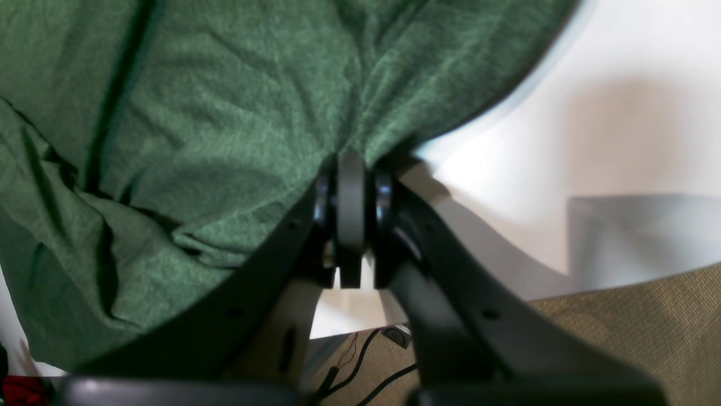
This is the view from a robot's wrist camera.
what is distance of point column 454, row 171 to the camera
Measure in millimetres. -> 105 millimetres.
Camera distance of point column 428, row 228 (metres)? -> The depth is 0.081 metres.
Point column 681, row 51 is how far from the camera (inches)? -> It's about 3.0 inches away.
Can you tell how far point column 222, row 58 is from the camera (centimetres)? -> Approximately 13.0 centimetres.
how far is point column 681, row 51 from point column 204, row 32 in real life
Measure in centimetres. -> Just about 16.1 centimetres.
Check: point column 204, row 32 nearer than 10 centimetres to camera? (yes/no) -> No.
